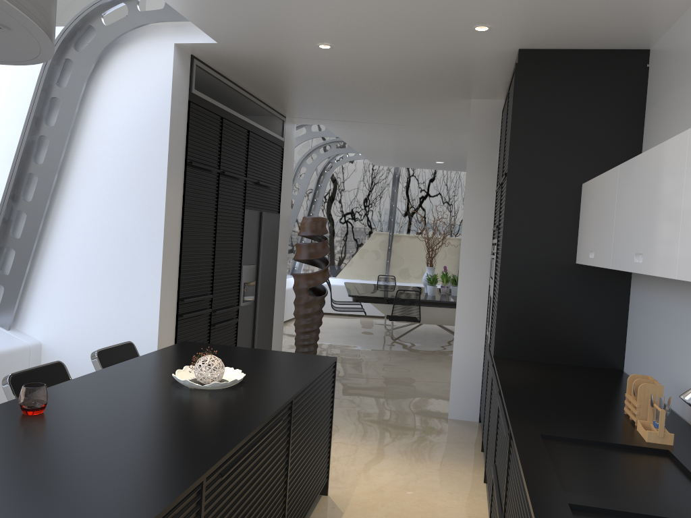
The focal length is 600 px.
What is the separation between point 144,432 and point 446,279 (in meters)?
8.19

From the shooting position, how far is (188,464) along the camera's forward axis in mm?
1853

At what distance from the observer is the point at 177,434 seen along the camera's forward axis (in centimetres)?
211

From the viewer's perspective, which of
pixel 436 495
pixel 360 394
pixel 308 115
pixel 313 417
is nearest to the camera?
pixel 313 417

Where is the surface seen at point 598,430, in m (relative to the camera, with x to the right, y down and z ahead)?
(1.06, 0.72, 2.49)

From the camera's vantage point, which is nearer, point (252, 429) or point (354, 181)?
point (252, 429)

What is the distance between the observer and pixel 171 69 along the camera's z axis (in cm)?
431

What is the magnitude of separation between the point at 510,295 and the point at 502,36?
165cm

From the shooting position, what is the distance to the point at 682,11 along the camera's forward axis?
3.16 m

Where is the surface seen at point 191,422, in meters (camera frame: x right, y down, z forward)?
(-0.58, 0.61, 2.25)

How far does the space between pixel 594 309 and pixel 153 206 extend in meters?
3.13

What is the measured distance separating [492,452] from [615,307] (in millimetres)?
1247

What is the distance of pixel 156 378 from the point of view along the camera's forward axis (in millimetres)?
2858

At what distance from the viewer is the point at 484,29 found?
11.8ft

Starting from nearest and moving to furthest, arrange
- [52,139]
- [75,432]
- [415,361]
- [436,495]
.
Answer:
1. [75,432]
2. [436,495]
3. [52,139]
4. [415,361]

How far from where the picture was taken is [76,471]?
1742 mm

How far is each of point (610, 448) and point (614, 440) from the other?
0.23 ft

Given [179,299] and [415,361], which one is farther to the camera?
[415,361]

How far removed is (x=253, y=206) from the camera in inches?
236

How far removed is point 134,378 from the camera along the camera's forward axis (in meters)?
2.83

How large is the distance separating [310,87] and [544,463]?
408 centimetres

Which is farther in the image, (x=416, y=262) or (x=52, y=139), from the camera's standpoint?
(x=416, y=262)

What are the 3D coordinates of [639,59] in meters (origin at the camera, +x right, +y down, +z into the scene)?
(1.86, -1.27, 3.79)
